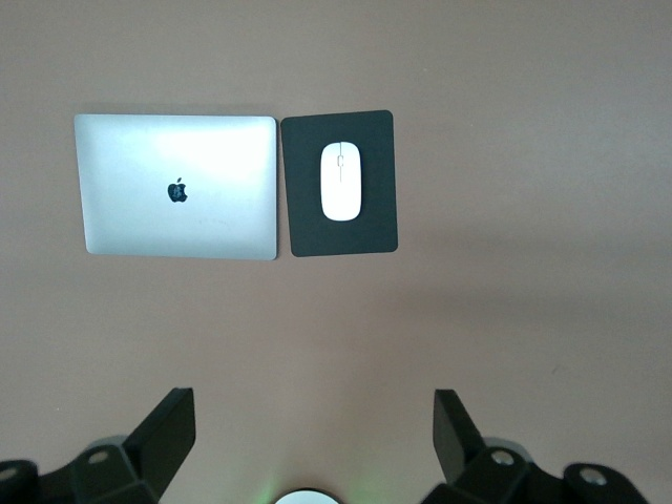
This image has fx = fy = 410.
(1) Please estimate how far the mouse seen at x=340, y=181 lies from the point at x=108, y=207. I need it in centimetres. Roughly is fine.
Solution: 36 centimetres or so.
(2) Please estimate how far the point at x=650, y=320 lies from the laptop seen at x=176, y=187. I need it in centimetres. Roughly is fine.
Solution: 76 centimetres or so.
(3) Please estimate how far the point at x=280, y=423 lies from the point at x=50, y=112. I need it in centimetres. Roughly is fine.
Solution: 61 centimetres or so.
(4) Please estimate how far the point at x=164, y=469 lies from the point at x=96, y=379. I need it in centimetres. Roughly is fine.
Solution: 68 centimetres or so.
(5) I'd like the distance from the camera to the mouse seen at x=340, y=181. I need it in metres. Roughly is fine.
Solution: Roughly 0.59 metres.
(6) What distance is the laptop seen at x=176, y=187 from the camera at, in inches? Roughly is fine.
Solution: Close to 24 inches.
